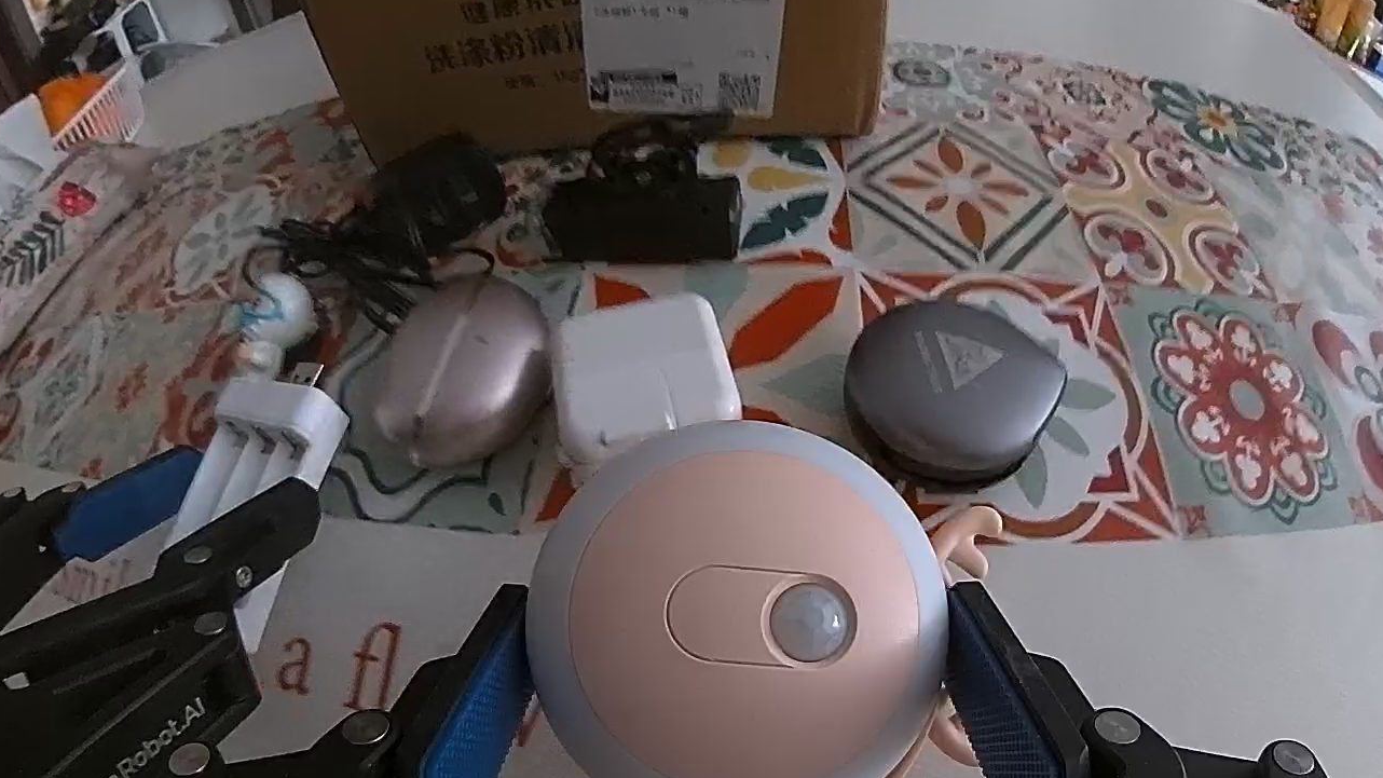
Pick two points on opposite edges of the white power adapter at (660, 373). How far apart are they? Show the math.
Real span: about 4.4 cm
Edge pixels: (555, 407), (726, 353)
Span in pixels = sqrt((726 - 555)^2 + (407 - 353)^2) = 179 px
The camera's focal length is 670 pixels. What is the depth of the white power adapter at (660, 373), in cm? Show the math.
Depth = focal length * real span / span in pixels = 670 * 4.4 / 179 = 16.5 cm
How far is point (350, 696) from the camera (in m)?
0.145
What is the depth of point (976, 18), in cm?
34.8
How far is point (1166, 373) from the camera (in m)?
0.188
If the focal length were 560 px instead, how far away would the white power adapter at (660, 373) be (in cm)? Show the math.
Depth = focal length * real span / span in pixels = 560 * 4.4 / 179 = 13.8 cm
